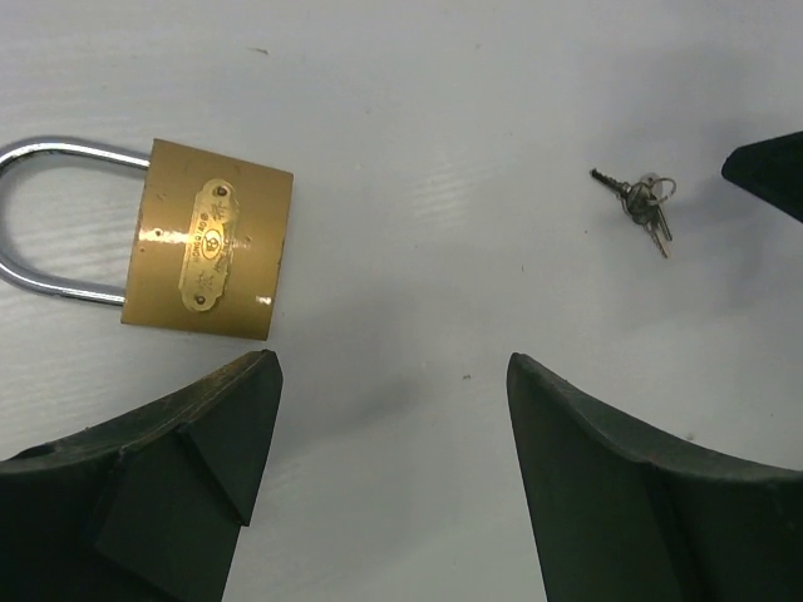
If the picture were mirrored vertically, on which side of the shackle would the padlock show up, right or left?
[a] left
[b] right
b
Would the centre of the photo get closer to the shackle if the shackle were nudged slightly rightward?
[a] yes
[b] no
a
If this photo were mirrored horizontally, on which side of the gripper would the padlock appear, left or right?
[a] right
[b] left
a
